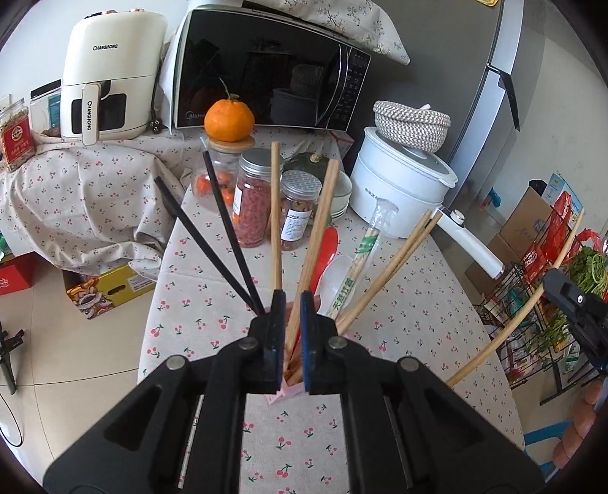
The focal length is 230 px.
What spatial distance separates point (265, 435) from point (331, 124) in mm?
645

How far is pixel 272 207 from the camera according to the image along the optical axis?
0.157 m

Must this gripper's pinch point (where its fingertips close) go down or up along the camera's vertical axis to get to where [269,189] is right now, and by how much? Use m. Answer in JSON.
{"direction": "up", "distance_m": 0.102}

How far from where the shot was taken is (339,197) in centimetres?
40.3

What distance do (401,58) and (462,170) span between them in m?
0.339

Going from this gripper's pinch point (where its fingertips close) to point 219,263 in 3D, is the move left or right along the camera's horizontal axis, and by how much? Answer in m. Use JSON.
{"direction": "left", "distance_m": 0.048}

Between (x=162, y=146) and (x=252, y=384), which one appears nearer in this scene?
(x=252, y=384)

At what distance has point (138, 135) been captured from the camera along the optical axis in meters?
0.393

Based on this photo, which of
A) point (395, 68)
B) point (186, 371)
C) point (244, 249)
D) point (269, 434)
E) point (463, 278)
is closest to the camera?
point (186, 371)

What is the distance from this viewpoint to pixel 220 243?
0.359m

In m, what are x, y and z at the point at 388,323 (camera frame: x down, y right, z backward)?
(0.131, 0.147, -0.326)

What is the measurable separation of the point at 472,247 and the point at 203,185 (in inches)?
21.87

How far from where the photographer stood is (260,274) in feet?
1.105

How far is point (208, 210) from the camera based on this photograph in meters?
0.406

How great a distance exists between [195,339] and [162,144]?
0.381 m

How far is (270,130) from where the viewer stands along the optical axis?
1.749ft

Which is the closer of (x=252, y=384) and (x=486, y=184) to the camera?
(x=252, y=384)

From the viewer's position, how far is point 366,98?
0.684 meters

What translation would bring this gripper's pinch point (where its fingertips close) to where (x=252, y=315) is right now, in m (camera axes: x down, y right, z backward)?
(0.064, -0.053, -0.154)

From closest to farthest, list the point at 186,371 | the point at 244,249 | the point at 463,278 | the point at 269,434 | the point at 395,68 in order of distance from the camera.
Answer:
the point at 186,371, the point at 269,434, the point at 244,249, the point at 395,68, the point at 463,278

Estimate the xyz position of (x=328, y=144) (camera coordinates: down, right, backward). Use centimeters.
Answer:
(-28.6, 10.5, -66.4)

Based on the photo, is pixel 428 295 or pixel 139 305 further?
pixel 139 305

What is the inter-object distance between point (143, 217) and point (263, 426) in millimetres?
459

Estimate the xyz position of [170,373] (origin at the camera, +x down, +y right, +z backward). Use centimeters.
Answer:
(4.4, -4.0, -6.0)

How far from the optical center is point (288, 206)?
0.329m

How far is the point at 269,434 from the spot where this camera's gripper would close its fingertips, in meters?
0.179

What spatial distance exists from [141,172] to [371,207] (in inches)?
18.53
